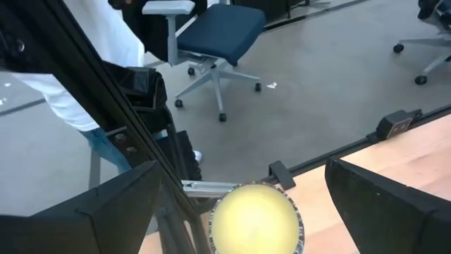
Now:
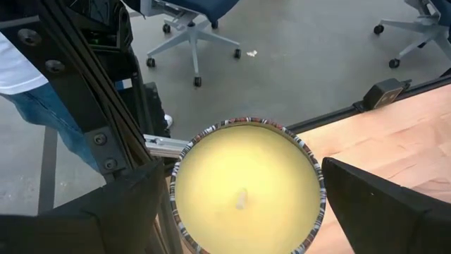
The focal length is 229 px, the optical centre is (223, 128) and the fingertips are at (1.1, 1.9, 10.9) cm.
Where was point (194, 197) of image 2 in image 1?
[224, 235]
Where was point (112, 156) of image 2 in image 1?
[164, 205]
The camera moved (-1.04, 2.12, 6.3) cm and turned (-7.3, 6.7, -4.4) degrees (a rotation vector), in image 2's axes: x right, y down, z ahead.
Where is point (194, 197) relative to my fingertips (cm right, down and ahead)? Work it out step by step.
Match in image 1: (224, 235)
Lens distortion: small
Corrected for the turn = (224, 235) rotated by (7.3, -6.7, 4.4) degrees = (191, 201)
Parallax in y = 201 - 197 = 4 px, too small to triangulate
Estimated depth ≈ 9.0 cm
Right of the camera = (x - centre x) × depth / focal length = (194 - 223) × 9.0 / 229 = -1.1 cm
Down from the camera = (y - centre y) × depth / focal length = (197 - 128) × 9.0 / 229 = 2.7 cm
From the fingertips = (right, down, depth) - fingertips = (-1.1, 2.7, 9.0) - (1.1, 1.9, 10.9) = (-2.2, 0.8, -1.9) cm
Between the fingers? maybe
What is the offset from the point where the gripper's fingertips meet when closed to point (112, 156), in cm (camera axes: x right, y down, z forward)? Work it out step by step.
Match in image 1: (164, 205)
Lens distortion: small
Corrected for the turn = (164, 205) rotated by (7.3, -6.7, 4.4) degrees = (132, 170)
Parallax in x = 132 - 112 = 20 px
Pixels from centre = 132 - 223 = -91 px
Depth = (focal length × move right - pixels from centre × move ahead) / parallax = (229 × (-1.04) - (-91) × 6.3) / 20 = (-238.16 - (-573.3)) / 20 = 335.14 / 20 = 16.8 cm
Right of the camera = (x - centre x) × depth / focal length = (112 - 223) × 16.8 / 229 = -8.1 cm
Down from the camera = (y - centre y) × depth / focal length = (156 - 128) × 16.8 / 229 = 2.1 cm
From the fingertips = (right, down, depth) - fingertips = (-8.1, 2.1, 16.8) - (1.1, 1.9, 10.9) = (-9.2, 0.2, 5.9) cm
Between the fingers? no
